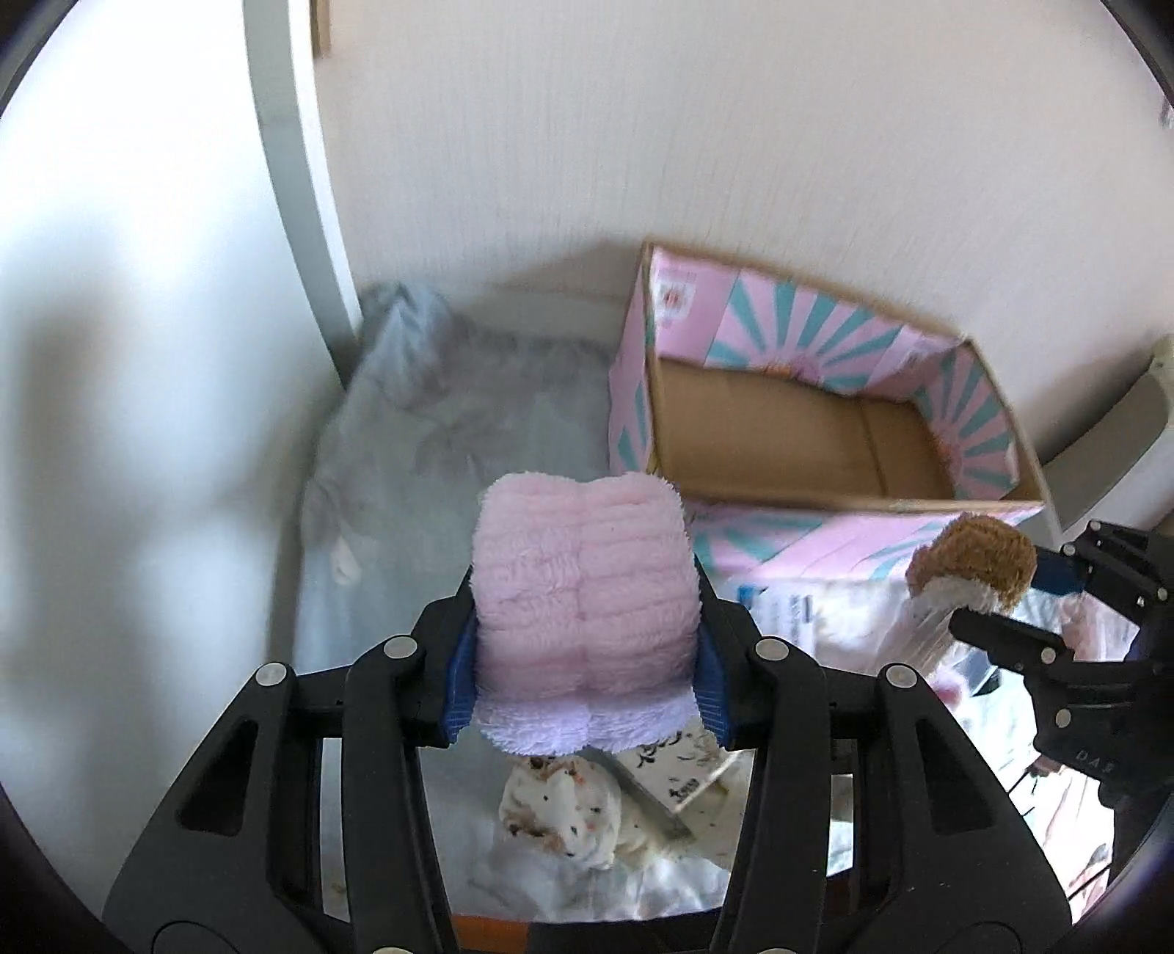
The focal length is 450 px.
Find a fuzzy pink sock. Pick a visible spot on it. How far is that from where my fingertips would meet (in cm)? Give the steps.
Where the fingertips would meet: pixel (583, 587), depth ≈ 13.1 cm
Fuzzy pink sock: pixel (585, 577), depth ≈ 9.8 cm
Forward = object depth − fingertip depth = 9.8 − 13.1 = -3.3 cm
Right of the fingertips ≈ 0.1 cm
Down from the fingertips ≈ -1.1 cm
Total distance = √(forward² + right² + down²) = √((-3.3)² + 0.1² + (-1.1)²) = 3.5 cm
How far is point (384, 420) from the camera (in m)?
0.285
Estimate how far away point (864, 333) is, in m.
0.297
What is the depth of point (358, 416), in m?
0.278
